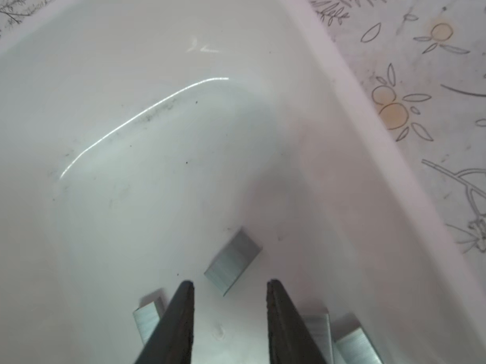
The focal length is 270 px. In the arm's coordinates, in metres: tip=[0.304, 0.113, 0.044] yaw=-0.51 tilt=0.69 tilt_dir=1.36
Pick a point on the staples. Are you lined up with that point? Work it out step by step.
Staples: at (233, 261)
Going straight down, the gripper lands at: (242, 274)
Offset right in the image: about -0.004 m
Offset up in the image: about 0.005 m
Image right, in the arm's axes = (cos(yaw), sin(yaw)) = (cos(-0.51), sin(-0.51)) = (0.873, -0.488)
Image up, in the arm's axes = (-sin(yaw), cos(yaw)) = (0.488, 0.873)
Move = offset right * image right + offset up * image up = -0.004 * (0.873, -0.488) + 0.005 * (0.488, 0.873) = (-0.001, 0.006) m
Goal = tip + move = (0.304, 0.113) + (-0.001, 0.006) = (0.303, 0.119) m
Distance to move = sqrt((-0.001)^2 + 0.006^2) = 0.006 m
Lined up (within 0.02 m)? 0.006 < 0.02, so yes
